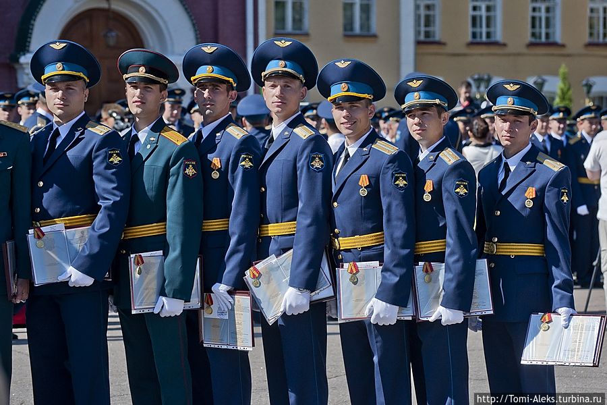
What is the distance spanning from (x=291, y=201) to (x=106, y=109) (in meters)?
13.4

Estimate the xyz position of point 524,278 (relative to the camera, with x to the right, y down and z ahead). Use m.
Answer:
(1.23, 0.42, 9.23)

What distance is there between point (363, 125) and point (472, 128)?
8559 mm

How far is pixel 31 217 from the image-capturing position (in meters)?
9.39

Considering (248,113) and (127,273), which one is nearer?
(127,273)

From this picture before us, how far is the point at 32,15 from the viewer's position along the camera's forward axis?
33.4 m

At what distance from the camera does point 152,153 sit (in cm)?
943

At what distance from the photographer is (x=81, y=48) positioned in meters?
9.81

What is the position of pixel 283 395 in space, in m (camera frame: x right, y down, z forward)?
(-0.11, 1.11, 9.54)

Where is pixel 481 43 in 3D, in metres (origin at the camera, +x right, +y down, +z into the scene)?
(4.90, -4.37, 45.59)

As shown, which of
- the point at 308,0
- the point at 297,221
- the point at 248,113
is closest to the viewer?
the point at 297,221

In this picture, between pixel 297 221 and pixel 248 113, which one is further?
pixel 248 113

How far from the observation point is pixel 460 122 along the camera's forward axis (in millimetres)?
19524

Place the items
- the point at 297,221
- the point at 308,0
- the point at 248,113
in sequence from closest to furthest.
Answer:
the point at 297,221
the point at 248,113
the point at 308,0

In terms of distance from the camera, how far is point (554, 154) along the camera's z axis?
20.6 meters

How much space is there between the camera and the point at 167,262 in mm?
9168

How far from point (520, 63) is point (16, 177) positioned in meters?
38.1

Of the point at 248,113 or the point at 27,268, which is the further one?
the point at 248,113

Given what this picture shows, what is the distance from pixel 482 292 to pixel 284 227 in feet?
3.82

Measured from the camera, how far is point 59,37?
34.7 metres

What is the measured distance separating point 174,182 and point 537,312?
2146 mm

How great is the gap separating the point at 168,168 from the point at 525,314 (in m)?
2.16

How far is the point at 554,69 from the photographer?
4715 cm
